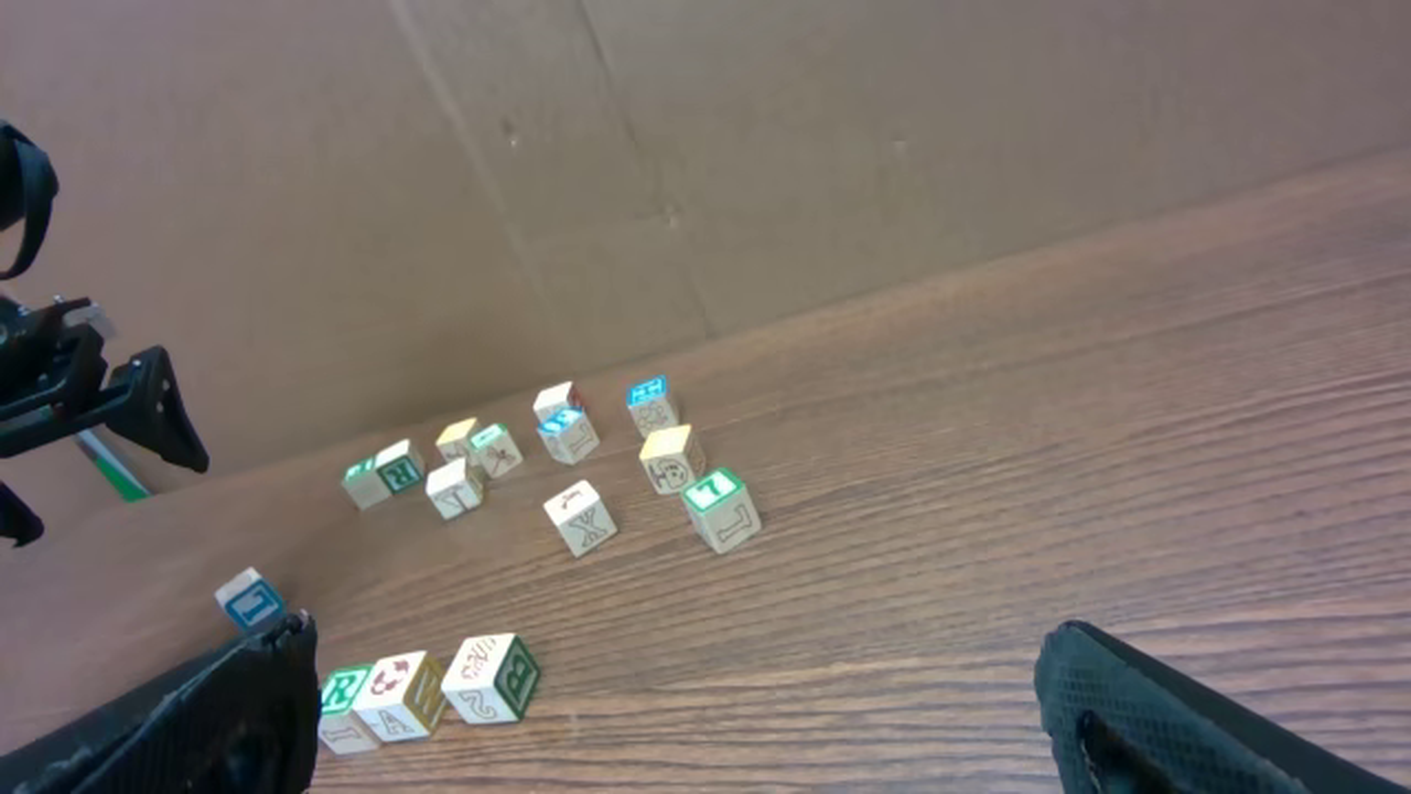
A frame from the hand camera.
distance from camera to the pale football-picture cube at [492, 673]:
33.4 cm
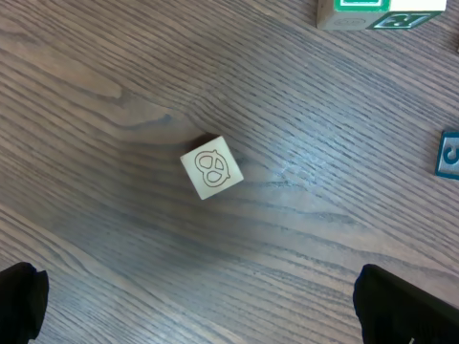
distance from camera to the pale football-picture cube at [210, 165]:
19.0 cm
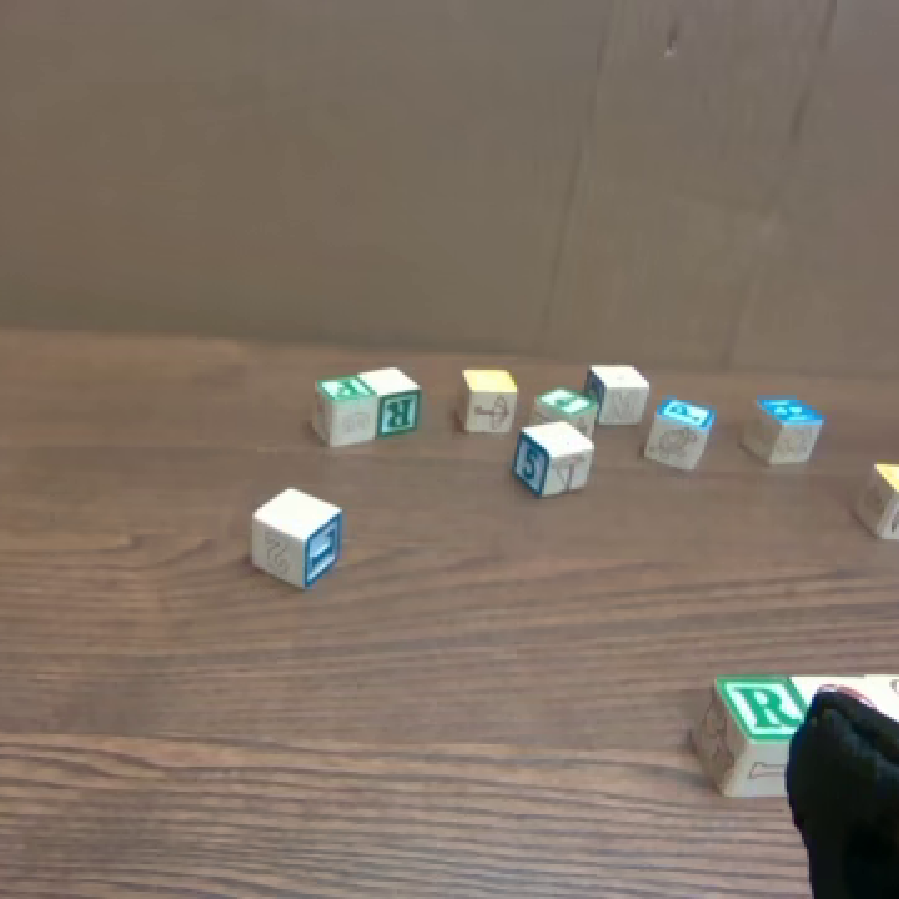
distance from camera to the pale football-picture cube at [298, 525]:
36.5 cm
